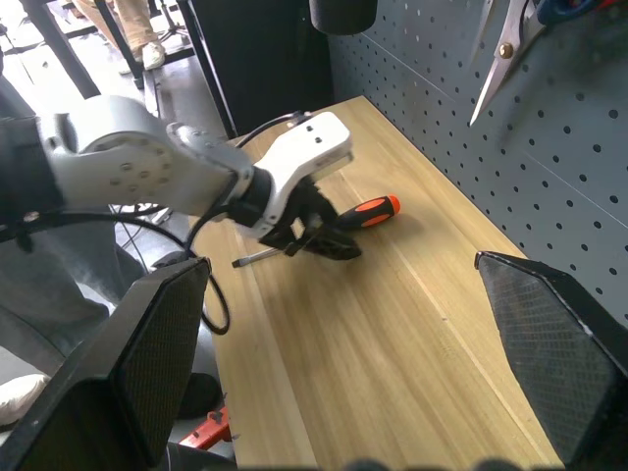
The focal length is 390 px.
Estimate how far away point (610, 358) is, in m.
0.061
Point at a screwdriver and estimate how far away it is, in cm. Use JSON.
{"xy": [374, 211], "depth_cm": 39.9}
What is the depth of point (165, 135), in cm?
24.7
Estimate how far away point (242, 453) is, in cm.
28.6
